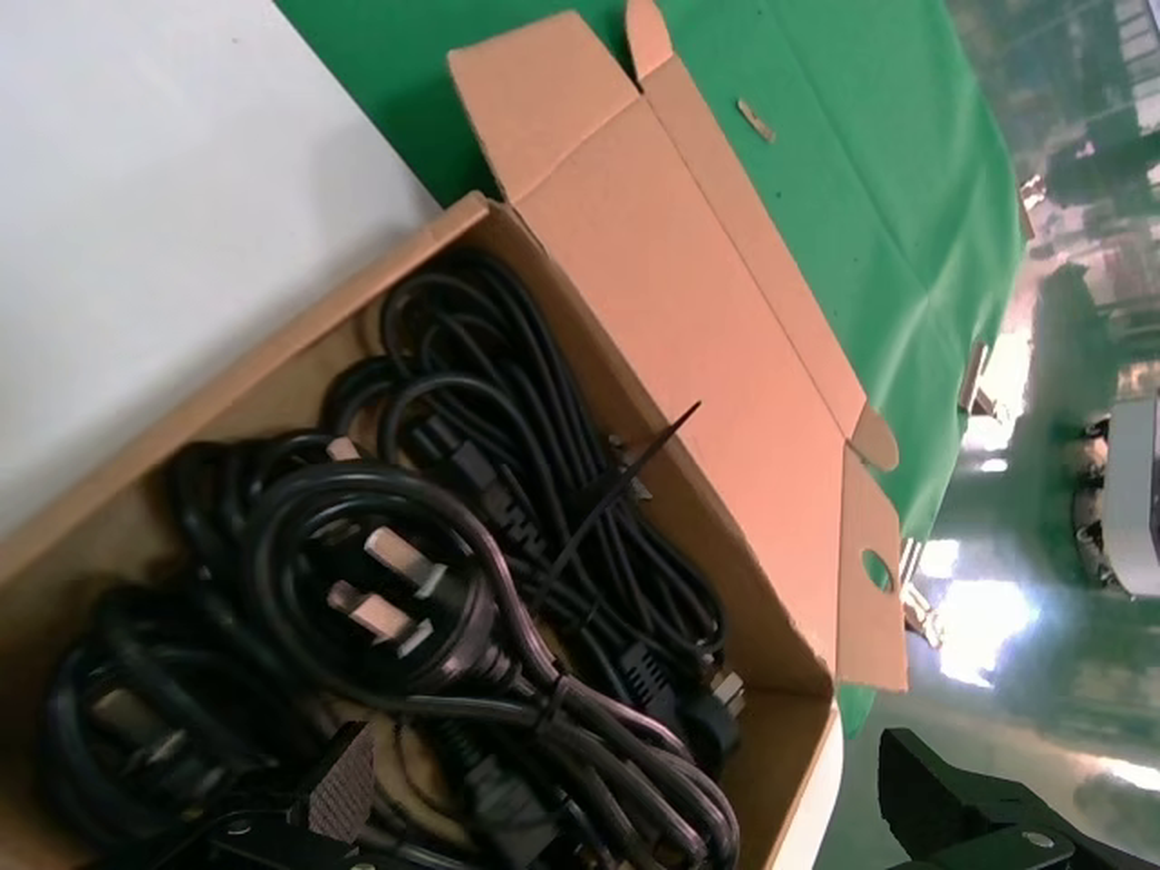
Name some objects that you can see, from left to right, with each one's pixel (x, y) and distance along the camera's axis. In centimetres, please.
1. black power cable: [147, 720], 16.4 cm
2. black power cable: [472, 359], 24.2 cm
3. black power cable: [631, 776], 22.5 cm
4. open cardboard box: [651, 256], 32.8 cm

